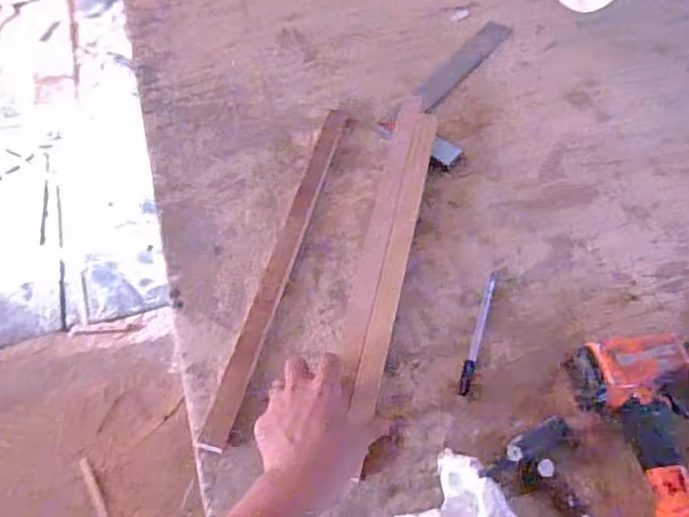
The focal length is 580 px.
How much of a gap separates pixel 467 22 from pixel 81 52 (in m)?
1.620

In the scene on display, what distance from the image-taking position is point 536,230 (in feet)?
2.435

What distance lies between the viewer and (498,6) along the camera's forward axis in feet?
3.214

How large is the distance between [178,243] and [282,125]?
0.226 metres

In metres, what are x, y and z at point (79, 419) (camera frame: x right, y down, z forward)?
(-0.653, 0.395, 1.433)

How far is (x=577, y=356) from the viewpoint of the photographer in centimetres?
58.3

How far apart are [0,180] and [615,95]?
1.708m

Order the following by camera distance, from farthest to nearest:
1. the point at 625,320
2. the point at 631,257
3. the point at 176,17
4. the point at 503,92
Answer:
the point at 176,17, the point at 503,92, the point at 631,257, the point at 625,320

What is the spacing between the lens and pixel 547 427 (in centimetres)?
55.9

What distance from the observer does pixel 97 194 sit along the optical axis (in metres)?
1.738

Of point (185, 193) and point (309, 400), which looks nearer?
point (309, 400)

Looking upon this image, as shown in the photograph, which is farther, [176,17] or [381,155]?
[176,17]

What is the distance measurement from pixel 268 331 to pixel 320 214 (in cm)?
16.8

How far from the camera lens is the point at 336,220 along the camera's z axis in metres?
0.722

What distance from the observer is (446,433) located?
23.21 inches

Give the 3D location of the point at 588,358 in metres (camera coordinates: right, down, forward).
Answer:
(0.240, 0.099, 0.574)

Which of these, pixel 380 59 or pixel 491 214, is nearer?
pixel 491 214

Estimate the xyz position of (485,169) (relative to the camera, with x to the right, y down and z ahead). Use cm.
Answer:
(18.8, -11.9, 77.8)

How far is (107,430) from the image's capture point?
143.7 cm

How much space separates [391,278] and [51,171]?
4.856 ft

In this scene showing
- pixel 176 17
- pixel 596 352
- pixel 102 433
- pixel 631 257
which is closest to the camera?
pixel 596 352

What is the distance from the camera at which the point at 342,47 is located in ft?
3.315

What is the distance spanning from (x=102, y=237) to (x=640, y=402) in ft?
4.871
